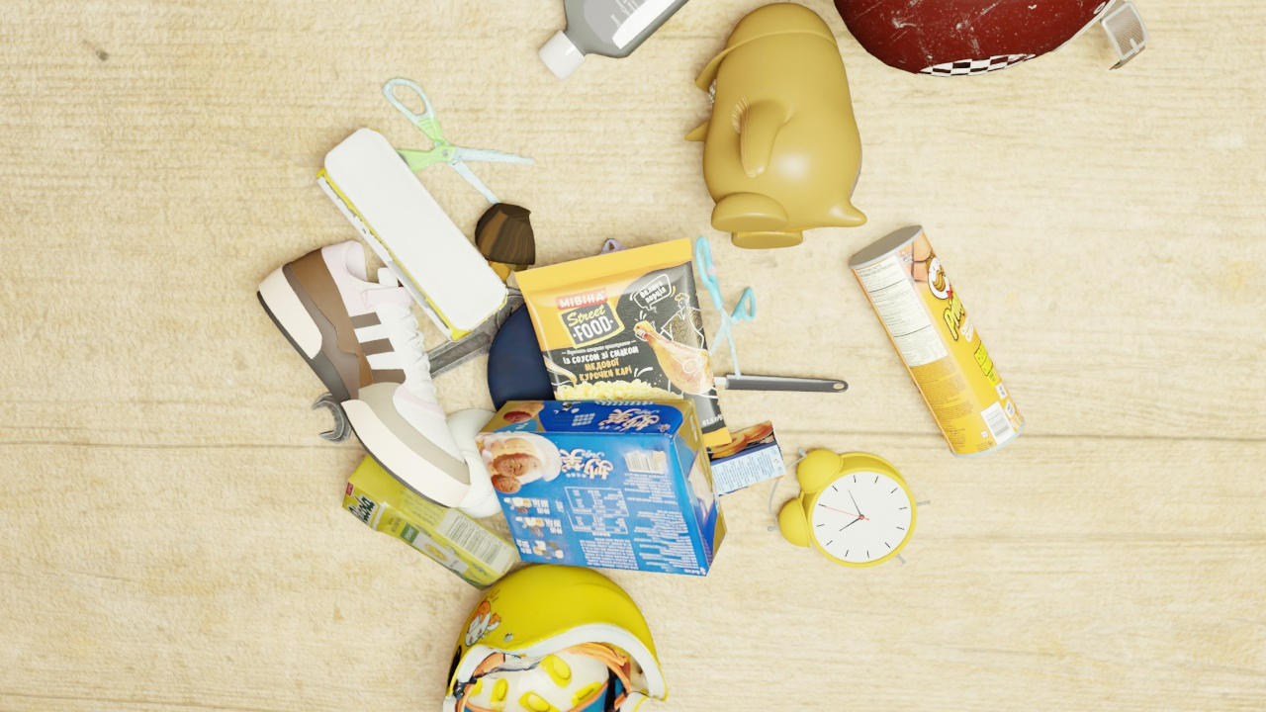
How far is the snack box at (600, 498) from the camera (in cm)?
85.8
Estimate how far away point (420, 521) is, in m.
0.896
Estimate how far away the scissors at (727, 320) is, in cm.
84.6
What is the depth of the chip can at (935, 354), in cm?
86.2
